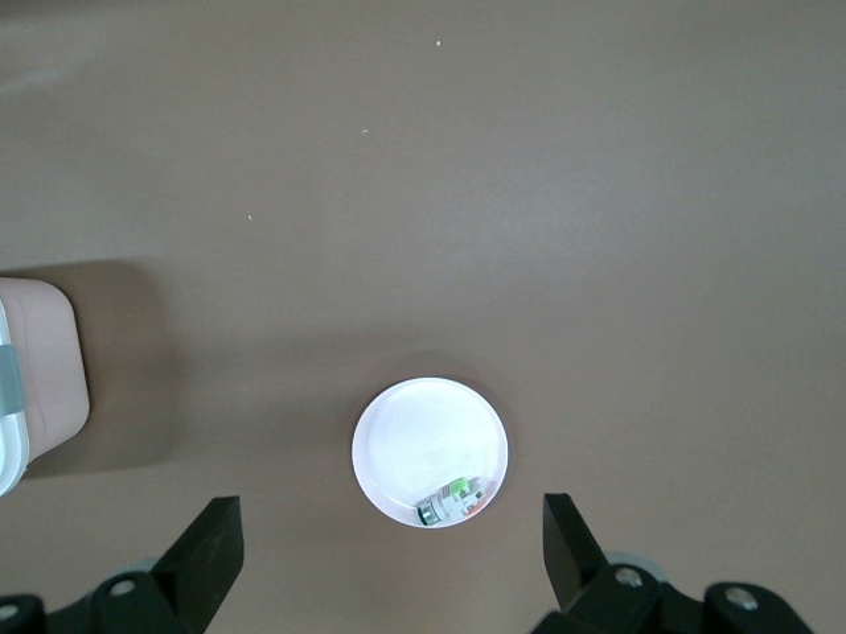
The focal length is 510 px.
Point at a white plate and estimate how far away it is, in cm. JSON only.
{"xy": [417, 441], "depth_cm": 61.4}
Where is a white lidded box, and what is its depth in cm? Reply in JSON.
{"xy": [33, 383], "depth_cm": 50.9}
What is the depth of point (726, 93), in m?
0.575
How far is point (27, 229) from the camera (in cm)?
60.6
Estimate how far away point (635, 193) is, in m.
0.588
